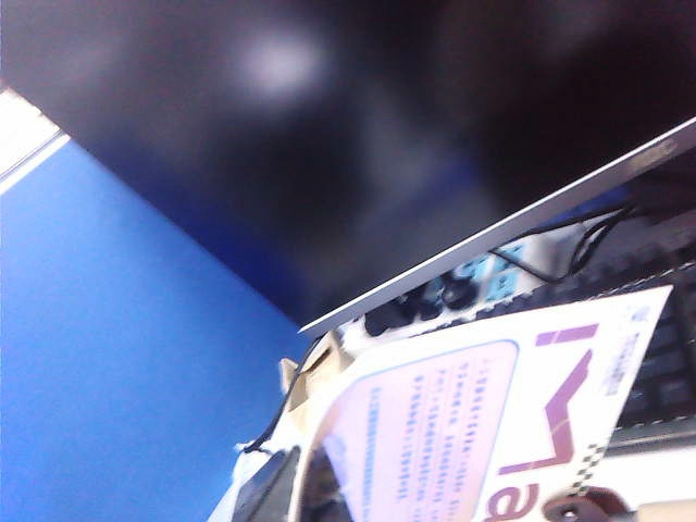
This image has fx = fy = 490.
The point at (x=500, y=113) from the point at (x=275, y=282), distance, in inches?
roughly 9.0 inches
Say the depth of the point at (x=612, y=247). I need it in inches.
roughly 15.5 inches
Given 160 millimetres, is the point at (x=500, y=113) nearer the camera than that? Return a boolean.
false
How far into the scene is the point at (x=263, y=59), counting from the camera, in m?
roughly 0.294 metres
